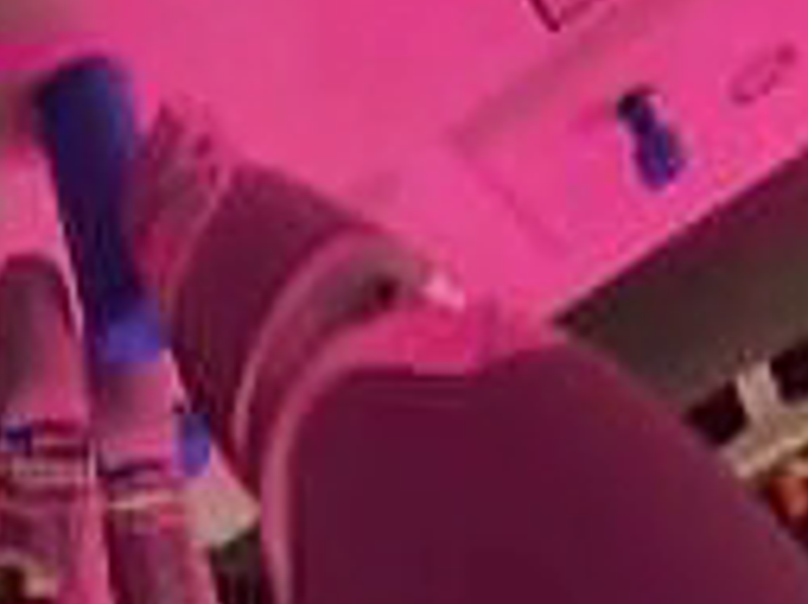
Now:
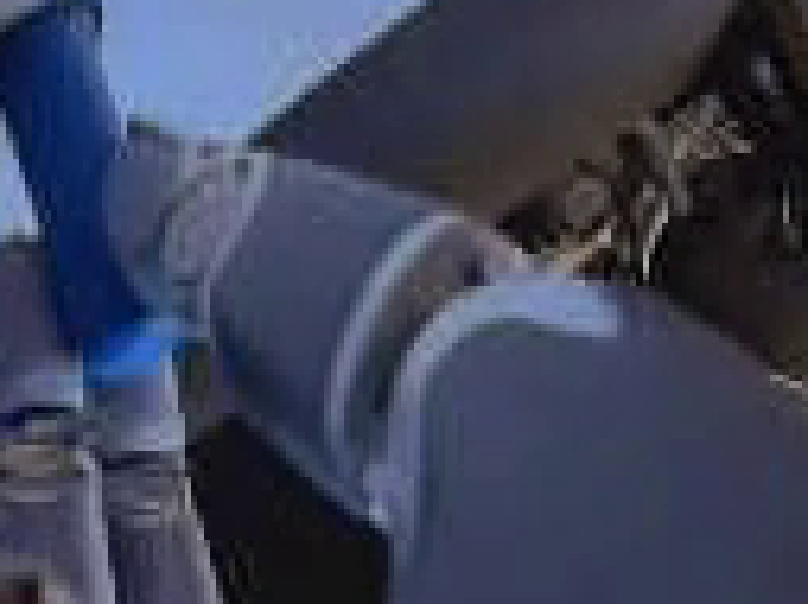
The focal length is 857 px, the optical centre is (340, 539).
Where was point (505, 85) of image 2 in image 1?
out of view
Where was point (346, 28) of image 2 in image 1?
out of view
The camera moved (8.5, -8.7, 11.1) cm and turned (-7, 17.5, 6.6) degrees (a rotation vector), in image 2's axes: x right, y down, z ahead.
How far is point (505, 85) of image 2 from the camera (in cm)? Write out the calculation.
In image 1: out of view, so can't triangulate
Depth by eye ≈ 32.0 cm
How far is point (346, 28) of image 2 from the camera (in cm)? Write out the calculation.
In image 1: out of view, so can't triangulate
Depth by eye ≈ 19.0 cm
